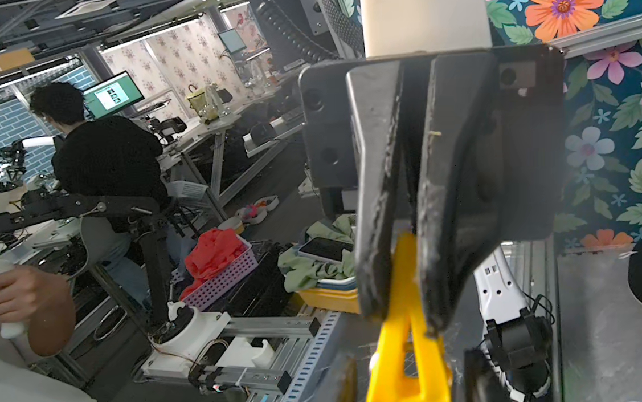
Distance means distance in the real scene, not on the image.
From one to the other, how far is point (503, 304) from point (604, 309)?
25.3cm

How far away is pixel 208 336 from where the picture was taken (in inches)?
41.42

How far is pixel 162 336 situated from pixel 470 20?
1.04m

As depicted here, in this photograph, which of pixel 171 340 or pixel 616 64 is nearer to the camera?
pixel 616 64

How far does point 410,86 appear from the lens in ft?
0.42

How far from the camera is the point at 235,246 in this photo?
1.66 meters

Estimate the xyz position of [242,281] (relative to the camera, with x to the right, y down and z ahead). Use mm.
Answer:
(-280, 281, 1636)

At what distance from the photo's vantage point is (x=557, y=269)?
2.346ft

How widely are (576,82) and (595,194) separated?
23.6 centimetres

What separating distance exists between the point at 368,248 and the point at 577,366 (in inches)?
25.67

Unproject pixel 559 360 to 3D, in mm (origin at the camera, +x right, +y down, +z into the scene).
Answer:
(387, 240, 584)

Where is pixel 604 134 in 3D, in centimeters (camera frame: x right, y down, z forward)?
(53.1, -11.2, 62.0)

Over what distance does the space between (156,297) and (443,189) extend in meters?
1.06

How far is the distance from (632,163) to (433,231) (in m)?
0.78

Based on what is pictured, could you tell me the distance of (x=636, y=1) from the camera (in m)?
0.48

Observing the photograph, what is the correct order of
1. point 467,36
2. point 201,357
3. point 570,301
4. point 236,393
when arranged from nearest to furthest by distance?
point 467,36 < point 570,301 < point 236,393 < point 201,357

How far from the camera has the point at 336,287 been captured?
0.87 metres

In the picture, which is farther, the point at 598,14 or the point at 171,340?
the point at 171,340

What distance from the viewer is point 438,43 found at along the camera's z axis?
14.0cm

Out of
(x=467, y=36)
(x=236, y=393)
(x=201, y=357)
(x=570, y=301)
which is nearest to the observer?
(x=467, y=36)

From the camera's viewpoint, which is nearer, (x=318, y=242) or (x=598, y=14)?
(x=598, y=14)

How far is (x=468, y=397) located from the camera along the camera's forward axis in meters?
0.08

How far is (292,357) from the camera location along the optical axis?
2.957ft
